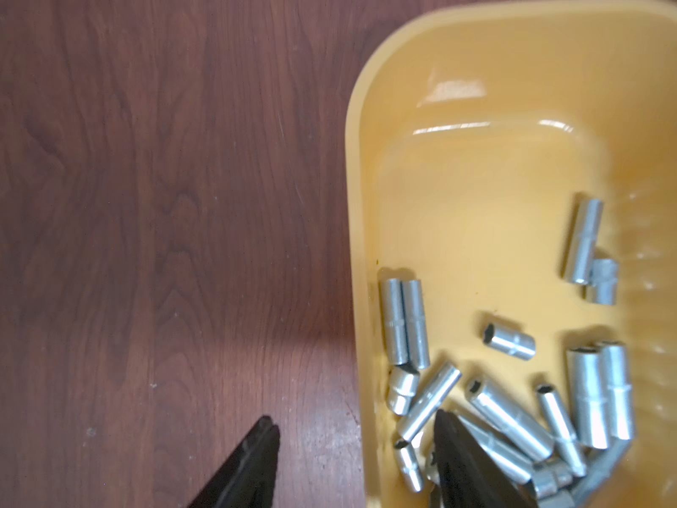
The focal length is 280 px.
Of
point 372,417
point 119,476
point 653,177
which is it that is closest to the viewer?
point 372,417

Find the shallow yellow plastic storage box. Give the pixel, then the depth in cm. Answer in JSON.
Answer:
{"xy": [358, 221], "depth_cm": 11.3}

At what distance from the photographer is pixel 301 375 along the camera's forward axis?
0.574 ft

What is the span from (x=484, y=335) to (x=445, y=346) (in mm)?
24

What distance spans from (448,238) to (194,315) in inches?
6.39

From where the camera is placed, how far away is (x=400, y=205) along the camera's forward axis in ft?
0.568

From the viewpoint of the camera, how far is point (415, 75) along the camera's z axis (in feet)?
0.429

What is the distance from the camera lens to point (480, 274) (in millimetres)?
166

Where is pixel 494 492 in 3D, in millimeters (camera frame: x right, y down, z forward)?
(33, 48, 58)

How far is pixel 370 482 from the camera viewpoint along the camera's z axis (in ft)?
0.344

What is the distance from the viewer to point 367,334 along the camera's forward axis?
11.1 cm

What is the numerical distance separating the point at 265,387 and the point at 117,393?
9.1 cm

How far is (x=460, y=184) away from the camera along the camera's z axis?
17.0cm

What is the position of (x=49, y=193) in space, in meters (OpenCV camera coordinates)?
(-0.182, -0.036, 0.196)

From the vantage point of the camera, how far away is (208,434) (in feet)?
0.585

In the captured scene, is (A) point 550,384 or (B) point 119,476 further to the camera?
(B) point 119,476

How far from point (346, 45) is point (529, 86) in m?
0.113
